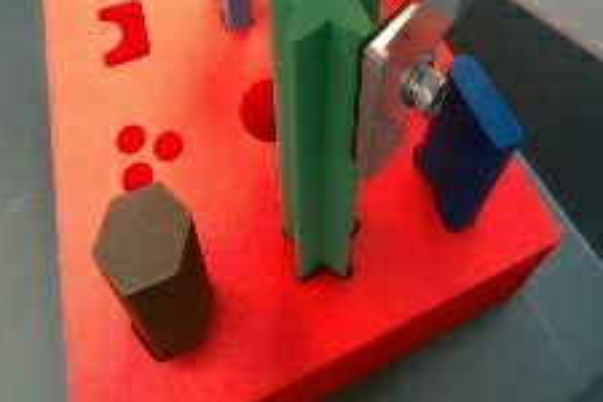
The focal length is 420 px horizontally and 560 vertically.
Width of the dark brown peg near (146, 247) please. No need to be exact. 29 mm
